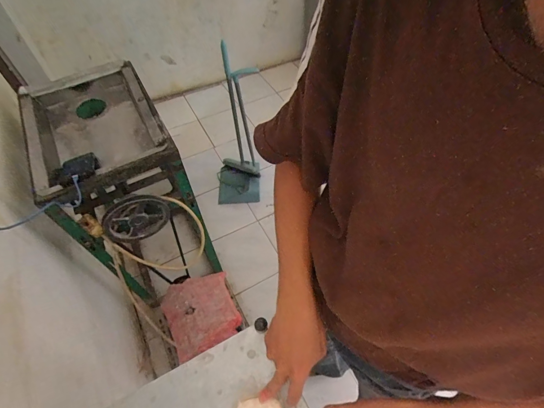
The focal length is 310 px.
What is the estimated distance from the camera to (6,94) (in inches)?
37.02

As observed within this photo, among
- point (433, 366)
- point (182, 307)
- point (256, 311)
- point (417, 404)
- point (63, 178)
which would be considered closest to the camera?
point (433, 366)

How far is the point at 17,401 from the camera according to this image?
0.488 m

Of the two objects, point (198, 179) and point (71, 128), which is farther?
point (198, 179)

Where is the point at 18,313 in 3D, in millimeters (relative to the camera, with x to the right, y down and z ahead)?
(-500, 215, 613)

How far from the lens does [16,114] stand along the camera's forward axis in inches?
37.99

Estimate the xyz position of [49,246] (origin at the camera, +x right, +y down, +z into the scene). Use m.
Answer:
(-0.572, 0.108, 0.799)

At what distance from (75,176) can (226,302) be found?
27.59 inches

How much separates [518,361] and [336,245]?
0.658 feet

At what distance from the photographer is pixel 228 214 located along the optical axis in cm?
161.4

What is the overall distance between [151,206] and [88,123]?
30.6 centimetres

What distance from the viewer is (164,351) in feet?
4.053

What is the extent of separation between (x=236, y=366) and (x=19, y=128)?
94.7cm

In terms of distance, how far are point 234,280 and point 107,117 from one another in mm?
875

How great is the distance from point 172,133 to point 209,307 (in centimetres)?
121.7

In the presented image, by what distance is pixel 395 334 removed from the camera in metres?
0.325

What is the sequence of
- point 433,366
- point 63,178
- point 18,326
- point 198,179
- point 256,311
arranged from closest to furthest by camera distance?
point 433,366
point 18,326
point 63,178
point 256,311
point 198,179

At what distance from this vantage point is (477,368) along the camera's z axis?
0.283 metres

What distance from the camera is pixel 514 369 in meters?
0.262

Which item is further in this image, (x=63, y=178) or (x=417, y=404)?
(x=63, y=178)

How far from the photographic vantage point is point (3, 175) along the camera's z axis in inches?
28.44

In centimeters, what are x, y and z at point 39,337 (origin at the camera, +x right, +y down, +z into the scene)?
(-48.2, 27.6, 64.5)

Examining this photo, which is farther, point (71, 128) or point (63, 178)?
point (71, 128)
